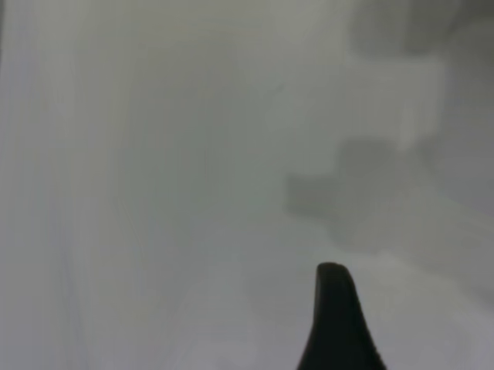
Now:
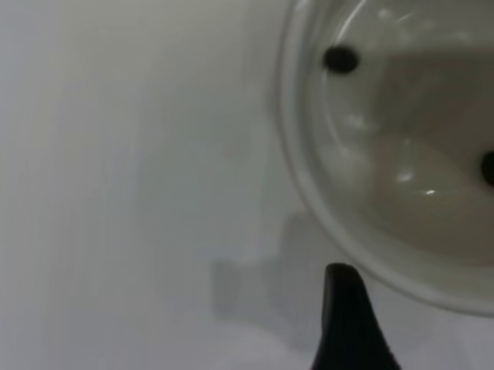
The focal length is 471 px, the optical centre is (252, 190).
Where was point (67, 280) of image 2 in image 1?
[232, 77]
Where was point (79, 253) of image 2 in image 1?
[248, 52]
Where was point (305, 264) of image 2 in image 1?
[472, 86]
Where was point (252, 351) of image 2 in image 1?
[393, 166]
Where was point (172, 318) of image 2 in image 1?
[323, 125]
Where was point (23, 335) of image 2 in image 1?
[182, 124]
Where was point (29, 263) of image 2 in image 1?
[200, 56]
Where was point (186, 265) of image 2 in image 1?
[349, 75]
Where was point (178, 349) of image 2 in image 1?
[322, 155]
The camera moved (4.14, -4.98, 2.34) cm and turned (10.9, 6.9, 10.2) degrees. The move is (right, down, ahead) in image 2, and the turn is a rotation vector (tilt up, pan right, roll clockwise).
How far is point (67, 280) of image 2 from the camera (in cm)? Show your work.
In image 1: (232, 77)
Lens distortion: small
Without the rotation = (232, 77) rotated by (-10.9, -6.9, -10.2) degrees = (164, 178)
Shift in y = 178 - 280 = -102 px
Pixels from centre = 178 - 190 = -12 px
Depth = (focal length × move down - pixels from centre × move ahead) / shift = (471 × (-4.98) - (-12) × 2.34) / (-102) = (-2345.58 - (-28.08)) / (-102) = -2317.5 / (-102) = 22.7 cm
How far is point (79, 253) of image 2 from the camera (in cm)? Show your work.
In image 1: (248, 52)
Lens distortion: small
Without the rotation = (248, 52) rotated by (-10.9, -6.9, -10.2) degrees = (176, 152)
Shift in y = 152 - 253 = -101 px
Pixels from centre = 152 - 190 = -38 px
Depth = (focal length × move down - pixels from centre × move ahead) / shift = (471 × (-4.98) - (-38) × 2.34) / (-101) = (-2345.58 - (-88.92)) / (-101) = -2256.66 / (-101) = 22.3 cm
